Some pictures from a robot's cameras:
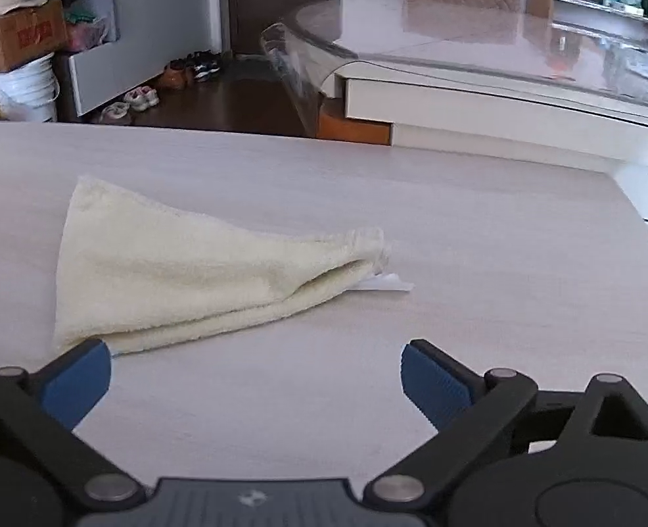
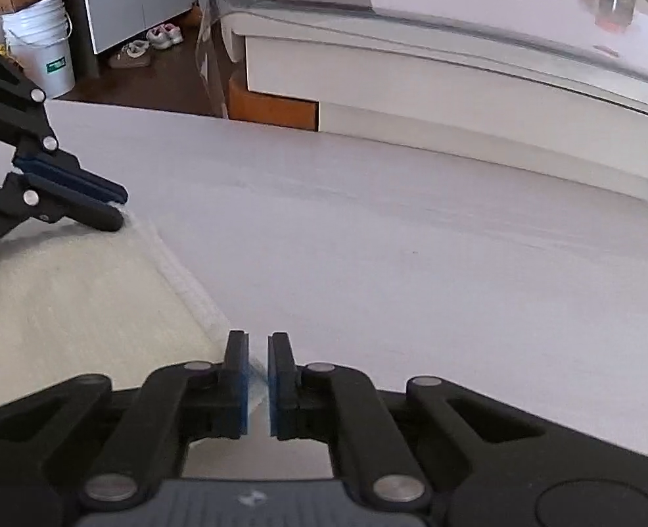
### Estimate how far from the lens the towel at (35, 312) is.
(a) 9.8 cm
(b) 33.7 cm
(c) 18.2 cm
(c)

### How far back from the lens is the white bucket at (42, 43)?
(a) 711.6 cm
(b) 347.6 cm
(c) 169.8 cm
(c)

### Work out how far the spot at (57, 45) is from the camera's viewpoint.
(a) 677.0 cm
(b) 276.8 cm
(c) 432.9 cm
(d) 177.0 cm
(d)

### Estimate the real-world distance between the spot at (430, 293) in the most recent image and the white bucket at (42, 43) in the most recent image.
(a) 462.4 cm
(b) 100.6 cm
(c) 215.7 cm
(c)

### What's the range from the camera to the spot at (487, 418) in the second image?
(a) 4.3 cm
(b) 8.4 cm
(b)

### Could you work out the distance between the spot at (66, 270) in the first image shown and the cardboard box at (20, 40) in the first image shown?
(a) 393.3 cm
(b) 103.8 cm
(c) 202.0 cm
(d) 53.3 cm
(c)

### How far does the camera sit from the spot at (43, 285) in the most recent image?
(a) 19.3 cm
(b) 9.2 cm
(a)

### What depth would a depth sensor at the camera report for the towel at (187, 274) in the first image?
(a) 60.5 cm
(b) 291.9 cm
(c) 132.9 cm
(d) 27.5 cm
(d)

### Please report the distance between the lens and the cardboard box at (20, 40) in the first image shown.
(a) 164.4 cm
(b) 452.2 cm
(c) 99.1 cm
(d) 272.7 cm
(a)

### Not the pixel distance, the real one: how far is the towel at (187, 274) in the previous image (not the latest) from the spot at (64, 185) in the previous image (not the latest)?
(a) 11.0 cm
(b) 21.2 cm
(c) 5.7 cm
(b)

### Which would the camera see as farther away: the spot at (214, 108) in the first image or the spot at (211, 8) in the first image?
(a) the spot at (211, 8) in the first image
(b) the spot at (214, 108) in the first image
(a)

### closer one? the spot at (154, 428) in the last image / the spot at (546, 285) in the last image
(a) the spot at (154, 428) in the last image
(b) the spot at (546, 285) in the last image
(a)

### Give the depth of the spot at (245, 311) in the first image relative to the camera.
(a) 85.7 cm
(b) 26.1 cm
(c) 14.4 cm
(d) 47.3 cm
(b)

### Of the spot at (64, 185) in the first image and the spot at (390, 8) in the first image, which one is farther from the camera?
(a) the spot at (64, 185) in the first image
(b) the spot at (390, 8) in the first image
(b)

